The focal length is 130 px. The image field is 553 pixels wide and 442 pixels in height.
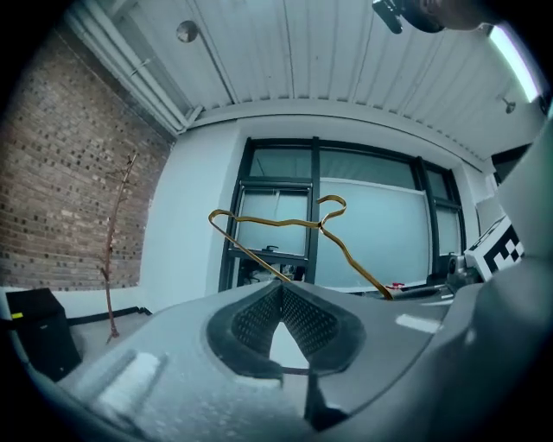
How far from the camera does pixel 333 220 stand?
50.65 inches

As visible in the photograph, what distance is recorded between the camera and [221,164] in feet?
4.135

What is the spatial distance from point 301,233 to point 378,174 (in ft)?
4.251

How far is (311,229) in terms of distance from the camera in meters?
1.233

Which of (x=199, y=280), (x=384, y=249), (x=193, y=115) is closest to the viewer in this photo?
(x=199, y=280)

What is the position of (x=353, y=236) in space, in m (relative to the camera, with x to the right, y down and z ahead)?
(0.791, 0.184, 1.228)

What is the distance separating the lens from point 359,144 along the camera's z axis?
1423 mm

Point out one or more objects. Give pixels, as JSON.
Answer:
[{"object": "hanger", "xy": [298, 222]}, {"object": "thin coat rack", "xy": [108, 258]}]

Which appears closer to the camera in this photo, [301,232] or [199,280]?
[199,280]

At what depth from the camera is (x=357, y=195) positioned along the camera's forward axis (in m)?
1.325

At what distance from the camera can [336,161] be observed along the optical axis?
1489 mm

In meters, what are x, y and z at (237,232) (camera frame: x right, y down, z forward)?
(-0.448, 0.148, 1.397)

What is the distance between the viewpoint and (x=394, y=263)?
1.107 metres

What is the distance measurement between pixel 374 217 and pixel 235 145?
69.65 inches

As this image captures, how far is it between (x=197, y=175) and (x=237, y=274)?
1.270 meters

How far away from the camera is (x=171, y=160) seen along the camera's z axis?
4.709 ft

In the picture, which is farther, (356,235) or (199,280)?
(356,235)

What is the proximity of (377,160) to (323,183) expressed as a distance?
3.089 ft
